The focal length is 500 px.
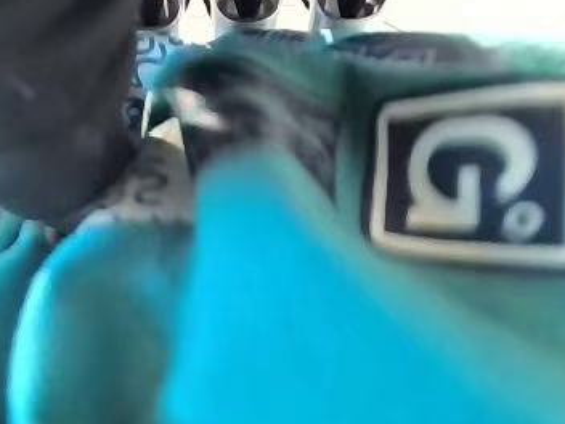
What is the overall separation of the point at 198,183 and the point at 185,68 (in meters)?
0.03

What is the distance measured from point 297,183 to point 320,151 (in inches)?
0.79

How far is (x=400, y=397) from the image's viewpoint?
0.06m

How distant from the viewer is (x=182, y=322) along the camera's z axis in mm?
55

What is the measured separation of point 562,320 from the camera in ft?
0.24

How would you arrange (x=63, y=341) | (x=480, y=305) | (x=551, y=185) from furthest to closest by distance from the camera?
(x=551, y=185)
(x=480, y=305)
(x=63, y=341)

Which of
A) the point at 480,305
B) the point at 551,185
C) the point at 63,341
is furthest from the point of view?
the point at 551,185

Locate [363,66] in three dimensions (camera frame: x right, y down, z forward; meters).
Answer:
(0.014, -0.025, 0.094)

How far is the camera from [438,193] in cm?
8.9

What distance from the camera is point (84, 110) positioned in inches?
2.51

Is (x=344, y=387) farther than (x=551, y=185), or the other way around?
(x=551, y=185)

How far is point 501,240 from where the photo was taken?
0.08 m

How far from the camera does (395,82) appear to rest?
3.65 inches

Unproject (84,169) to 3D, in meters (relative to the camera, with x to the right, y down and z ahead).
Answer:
(-0.030, -0.006, 0.072)

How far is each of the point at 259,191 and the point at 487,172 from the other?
44mm

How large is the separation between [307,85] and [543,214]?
44mm

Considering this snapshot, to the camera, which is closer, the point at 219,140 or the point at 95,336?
the point at 95,336

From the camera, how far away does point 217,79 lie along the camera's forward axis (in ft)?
0.30

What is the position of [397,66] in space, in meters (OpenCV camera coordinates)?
(0.019, -0.024, 0.092)

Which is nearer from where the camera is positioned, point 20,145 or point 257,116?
point 20,145

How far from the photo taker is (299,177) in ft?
0.27

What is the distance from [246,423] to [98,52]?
4.8 cm
